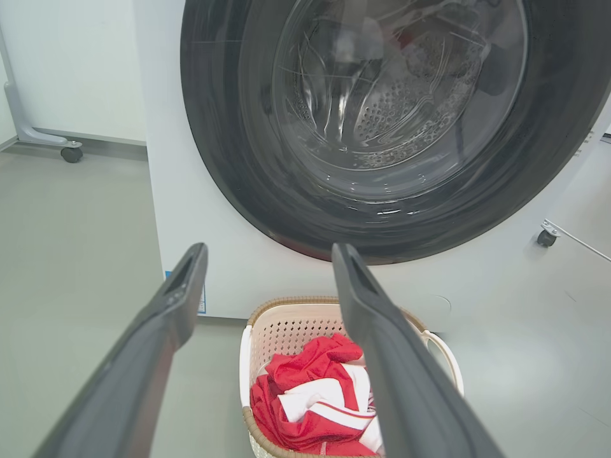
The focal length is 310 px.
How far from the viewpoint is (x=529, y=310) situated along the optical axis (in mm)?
874

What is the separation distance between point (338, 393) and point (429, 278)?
0.25 meters

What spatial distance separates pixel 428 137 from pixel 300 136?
18.2cm

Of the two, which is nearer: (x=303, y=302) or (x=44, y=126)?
(x=303, y=302)

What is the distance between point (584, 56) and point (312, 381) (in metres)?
0.51

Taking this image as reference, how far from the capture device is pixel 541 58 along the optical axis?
0.37 metres

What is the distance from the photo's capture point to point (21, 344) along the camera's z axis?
1.537 feet

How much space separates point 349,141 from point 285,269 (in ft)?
0.72

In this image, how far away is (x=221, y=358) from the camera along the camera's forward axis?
54.4cm

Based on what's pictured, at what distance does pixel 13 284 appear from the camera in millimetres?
557

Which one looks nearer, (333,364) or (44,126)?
(333,364)

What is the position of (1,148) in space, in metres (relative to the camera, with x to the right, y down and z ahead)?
(-1.018, -0.276, 0.911)

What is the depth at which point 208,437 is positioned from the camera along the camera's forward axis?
1.420 ft

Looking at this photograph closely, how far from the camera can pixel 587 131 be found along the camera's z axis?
406 millimetres

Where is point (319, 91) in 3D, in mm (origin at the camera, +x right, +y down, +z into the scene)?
(16, -171, 399)

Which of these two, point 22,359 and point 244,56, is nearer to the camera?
point 244,56

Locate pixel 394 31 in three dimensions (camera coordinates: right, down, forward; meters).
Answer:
(0.101, -0.225, 0.371)

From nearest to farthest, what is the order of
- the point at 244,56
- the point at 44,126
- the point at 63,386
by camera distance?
1. the point at 244,56
2. the point at 63,386
3. the point at 44,126

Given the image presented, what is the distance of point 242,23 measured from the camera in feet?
1.01

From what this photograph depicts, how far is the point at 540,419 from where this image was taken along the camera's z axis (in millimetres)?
604

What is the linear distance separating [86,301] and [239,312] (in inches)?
12.62

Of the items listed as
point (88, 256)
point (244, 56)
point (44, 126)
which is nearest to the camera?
point (244, 56)

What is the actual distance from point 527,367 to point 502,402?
140 mm
